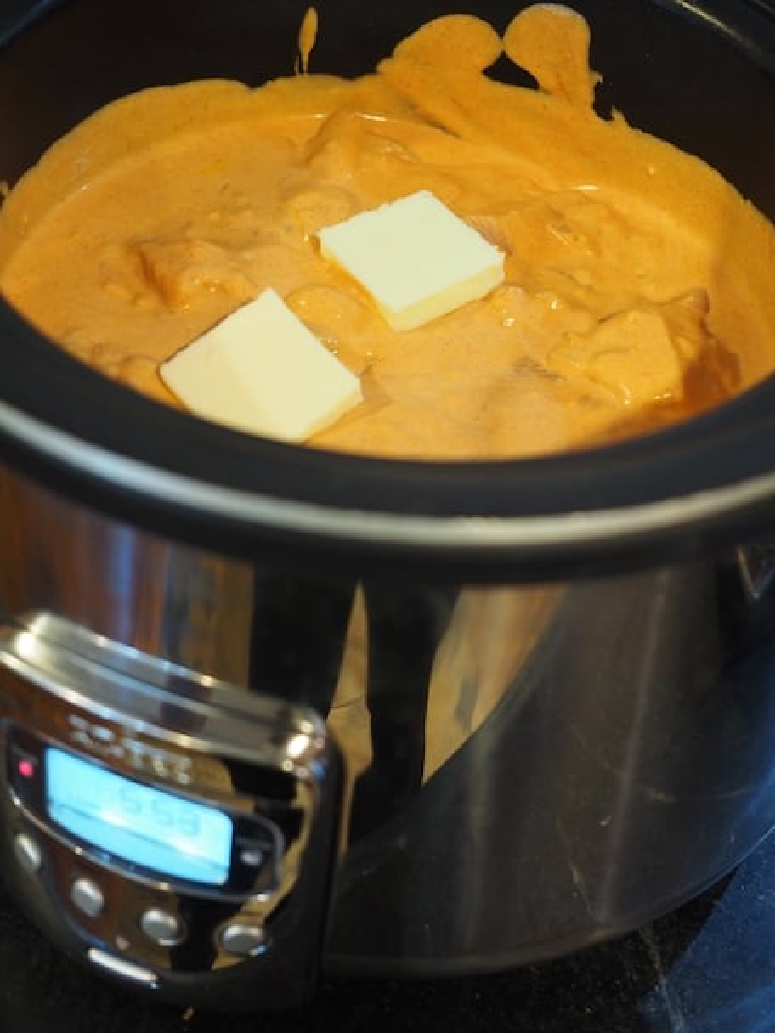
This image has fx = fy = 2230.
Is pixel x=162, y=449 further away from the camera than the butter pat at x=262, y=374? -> Nope
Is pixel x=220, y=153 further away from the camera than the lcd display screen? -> Yep
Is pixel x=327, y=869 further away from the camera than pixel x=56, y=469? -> Yep
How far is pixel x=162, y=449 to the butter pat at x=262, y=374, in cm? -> 13.7
